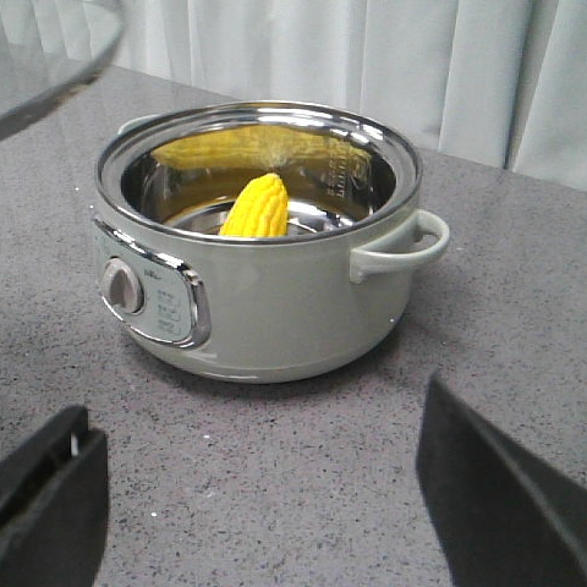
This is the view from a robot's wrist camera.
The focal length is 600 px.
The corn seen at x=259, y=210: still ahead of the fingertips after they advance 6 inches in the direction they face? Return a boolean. true
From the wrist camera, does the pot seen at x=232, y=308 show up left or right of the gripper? left
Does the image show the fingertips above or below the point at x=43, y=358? below
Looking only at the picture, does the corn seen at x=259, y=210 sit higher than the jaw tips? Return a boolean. true
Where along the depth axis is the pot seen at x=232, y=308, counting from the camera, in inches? 14.8
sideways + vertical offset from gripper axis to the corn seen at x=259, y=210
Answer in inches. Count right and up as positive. [0.2, -1.8]
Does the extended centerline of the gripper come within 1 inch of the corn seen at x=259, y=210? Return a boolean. false
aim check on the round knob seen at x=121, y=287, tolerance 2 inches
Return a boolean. false
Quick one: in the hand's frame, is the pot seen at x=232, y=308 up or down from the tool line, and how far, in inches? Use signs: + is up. -3.1
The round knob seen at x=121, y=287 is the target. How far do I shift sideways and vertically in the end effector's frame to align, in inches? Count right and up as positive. [-3.5, -3.0]
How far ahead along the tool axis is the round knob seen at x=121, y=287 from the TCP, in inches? 10.9
